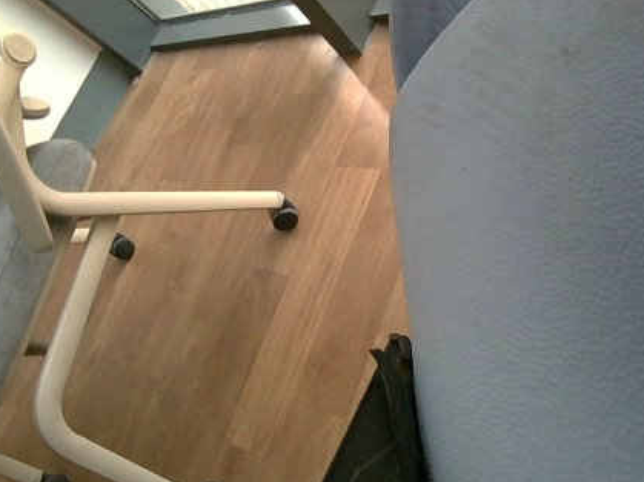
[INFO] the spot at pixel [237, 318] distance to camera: 107.0 centimeters
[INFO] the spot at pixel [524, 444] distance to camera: 6.6 centimeters
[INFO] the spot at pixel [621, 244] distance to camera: 6.3 centimeters
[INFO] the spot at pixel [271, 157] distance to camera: 124.9 centimeters
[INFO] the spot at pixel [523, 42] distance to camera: 7.3 centimeters
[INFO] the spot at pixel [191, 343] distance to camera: 110.9 centimeters
